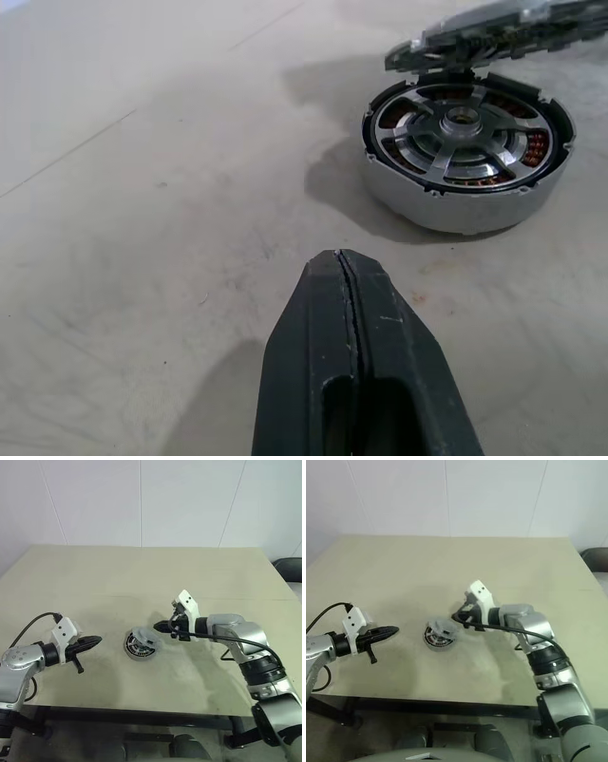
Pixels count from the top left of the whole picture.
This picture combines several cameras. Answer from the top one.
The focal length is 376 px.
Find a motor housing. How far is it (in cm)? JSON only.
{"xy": [446, 194], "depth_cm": 14.9}
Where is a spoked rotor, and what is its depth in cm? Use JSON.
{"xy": [454, 134], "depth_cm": 16.8}
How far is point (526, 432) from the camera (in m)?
0.12
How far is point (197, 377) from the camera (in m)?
0.15
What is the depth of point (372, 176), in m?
0.17
